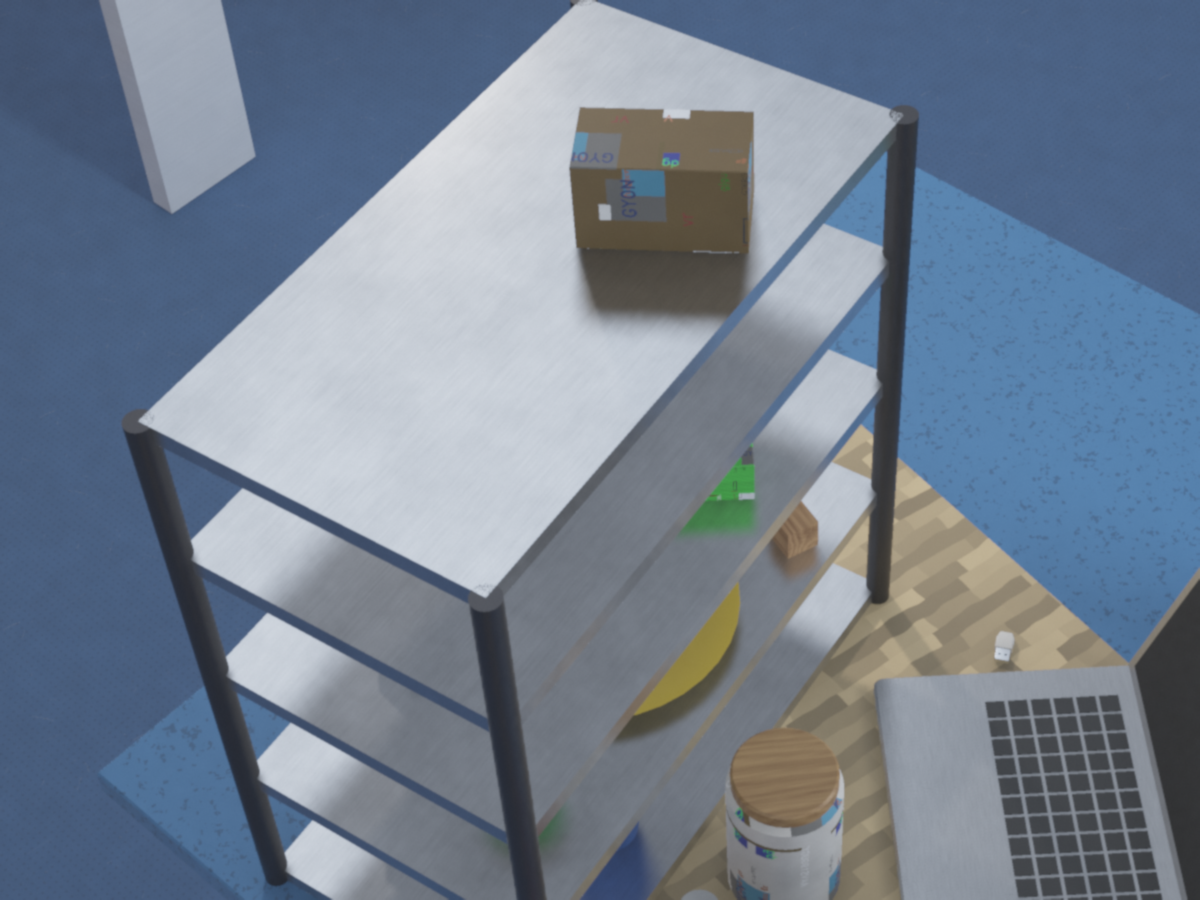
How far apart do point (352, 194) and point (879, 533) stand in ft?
6.344

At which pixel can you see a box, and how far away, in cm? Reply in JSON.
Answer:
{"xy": [663, 179], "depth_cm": 146.2}

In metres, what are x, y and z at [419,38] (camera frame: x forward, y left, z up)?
(3.939, 0.314, 0.716)

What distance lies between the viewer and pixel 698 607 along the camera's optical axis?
1643 millimetres

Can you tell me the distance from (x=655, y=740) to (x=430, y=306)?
1.395 ft

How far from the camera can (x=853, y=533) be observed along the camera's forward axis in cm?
186.8

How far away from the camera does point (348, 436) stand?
4.639ft

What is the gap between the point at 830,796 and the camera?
1.683 metres

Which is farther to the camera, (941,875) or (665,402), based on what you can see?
(941,875)

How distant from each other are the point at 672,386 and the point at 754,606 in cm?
41.7

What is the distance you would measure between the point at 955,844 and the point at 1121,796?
14.3 centimetres

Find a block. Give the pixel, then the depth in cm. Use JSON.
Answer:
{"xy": [797, 532], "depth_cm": 182.0}

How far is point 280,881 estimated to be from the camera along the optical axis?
5.997 feet

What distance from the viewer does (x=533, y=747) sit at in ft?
5.149

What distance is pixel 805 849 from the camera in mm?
1701

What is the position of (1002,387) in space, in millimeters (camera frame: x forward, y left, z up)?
(2153, -383, 59)

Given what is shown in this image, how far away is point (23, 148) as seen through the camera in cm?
380.0

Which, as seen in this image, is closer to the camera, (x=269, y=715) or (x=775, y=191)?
(x=775, y=191)

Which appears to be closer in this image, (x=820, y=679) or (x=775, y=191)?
(x=775, y=191)
